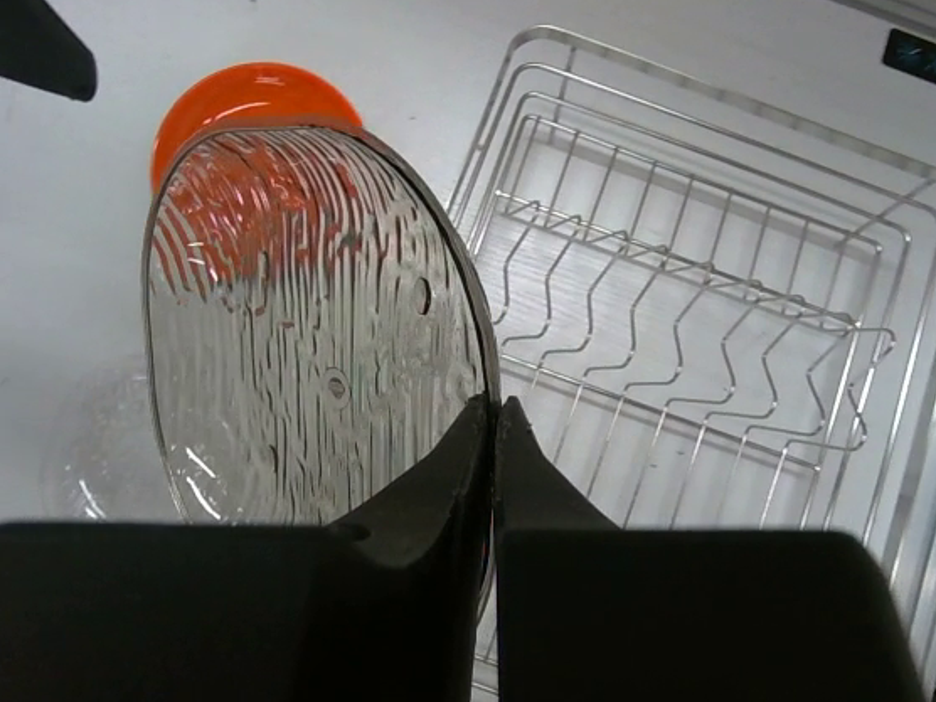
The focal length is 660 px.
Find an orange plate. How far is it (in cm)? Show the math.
Location: (238, 93)
Opposite edges: (156, 143), (330, 84)
Apparent size = √((330 - 156)² + (143 - 84)²) = 184 px
Physical size ≈ 12.7 cm
Distance from the camera = focal length · physical size / apparent size = 660 · 12.7 / 184 = 45.6 cm
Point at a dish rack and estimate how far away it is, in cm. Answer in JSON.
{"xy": [723, 278], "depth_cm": 49.4}
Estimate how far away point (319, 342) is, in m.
0.19
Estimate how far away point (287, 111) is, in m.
0.47
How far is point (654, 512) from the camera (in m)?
0.47
